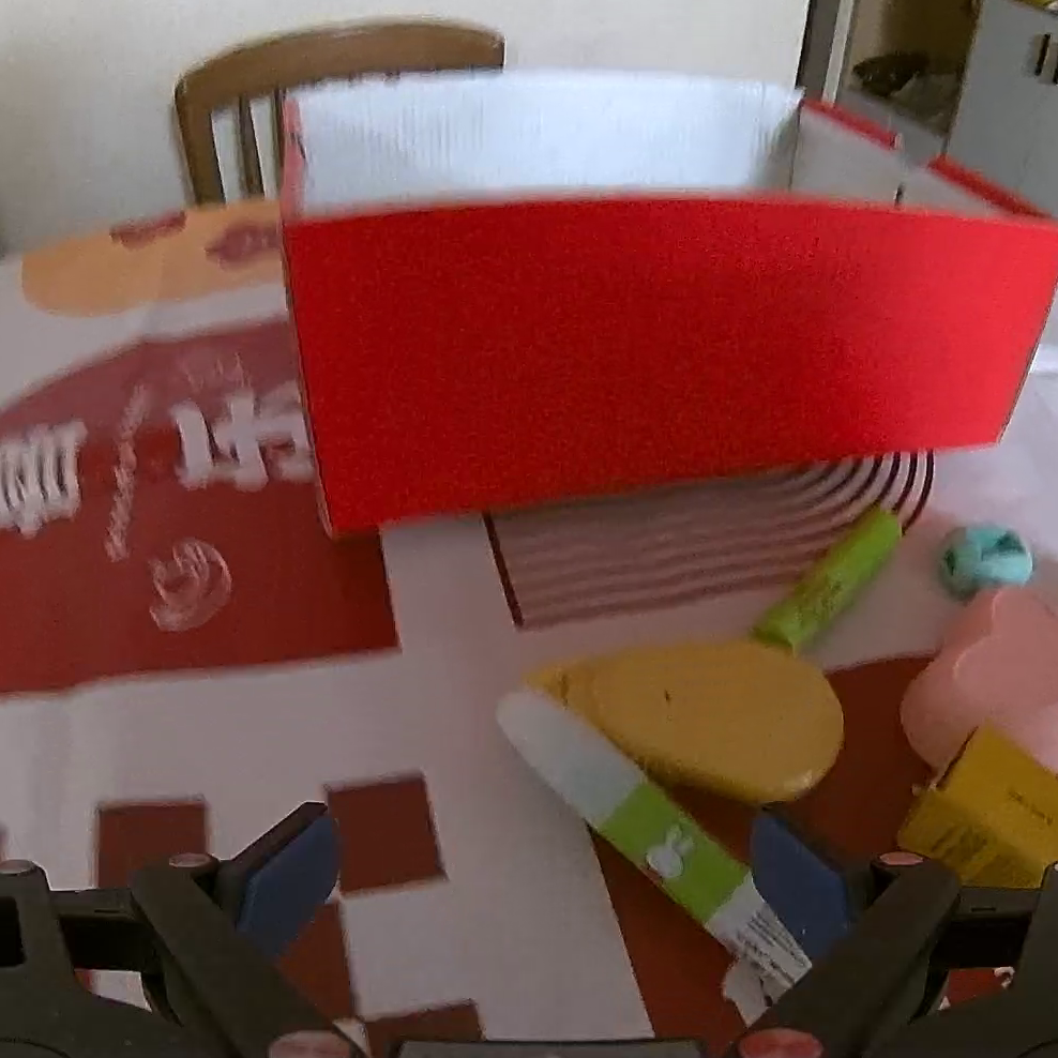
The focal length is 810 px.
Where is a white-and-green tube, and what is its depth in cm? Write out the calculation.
Pixel: (631, 821)
Endpoints: (630, 862), (681, 807)
Size in pixels = √((681 - 630)² + (862 - 807)²) = 75 px
Real size ≈ 1.8 cm
Depth = focal length · real size / size in pixels = 810 · 1.8 / 75 = 19.4 cm
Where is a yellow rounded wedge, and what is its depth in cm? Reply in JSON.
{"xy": [695, 720], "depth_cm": 21.3}
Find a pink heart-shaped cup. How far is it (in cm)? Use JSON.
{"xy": [1006, 693], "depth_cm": 20.7}
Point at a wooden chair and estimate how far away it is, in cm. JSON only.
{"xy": [342, 72], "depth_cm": 87.6}
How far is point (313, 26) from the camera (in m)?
0.83
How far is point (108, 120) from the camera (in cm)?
82.8
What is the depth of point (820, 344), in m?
0.24
